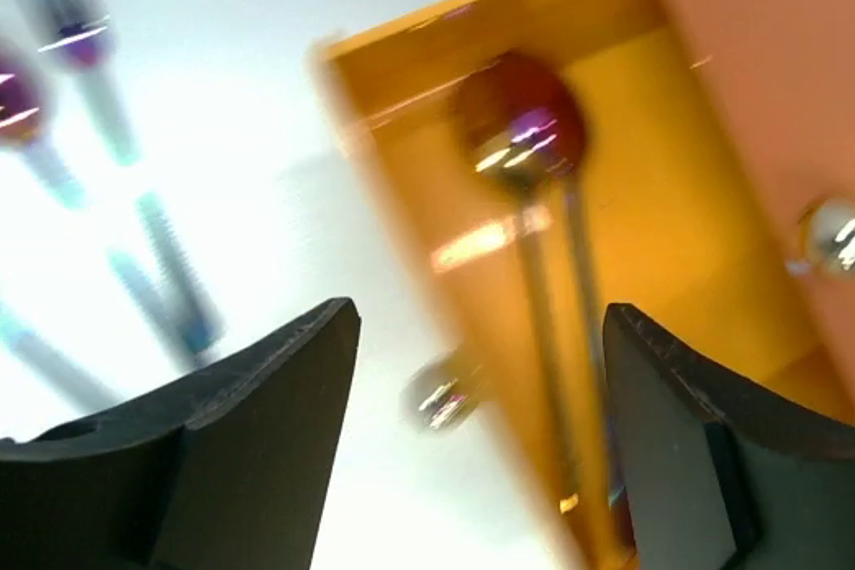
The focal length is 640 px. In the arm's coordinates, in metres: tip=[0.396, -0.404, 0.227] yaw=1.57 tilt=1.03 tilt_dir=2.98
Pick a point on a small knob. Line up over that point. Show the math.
Small knob: at (842, 235)
Where the gripper would land: (398, 316)
Offset right in the picture ≈ 0.089 m
Offset up in the picture ≈ 0.020 m
Picture right, in the arm's axes = (cos(yaw), sin(yaw)) = (cos(1.57), sin(1.57)) = (0.001, 1.000)
Picture up, in the arm's axes = (-sin(yaw), cos(yaw)) = (-1.000, 0.001)
Move = offset right · picture right + offset up · picture up = 0.089 · (0.001, 1.000) + 0.020 · (-1.000, 0.001) = (-0.020, 0.089) m
New position = tip + move = (0.396, -0.404) + (-0.020, 0.089) = (0.376, -0.315) m
Length of the move = √((-0.020)² + 0.089²) = 0.091 m
Lined up before the move (within 0.02 m)? 0.091 ≥ 0.02, so no
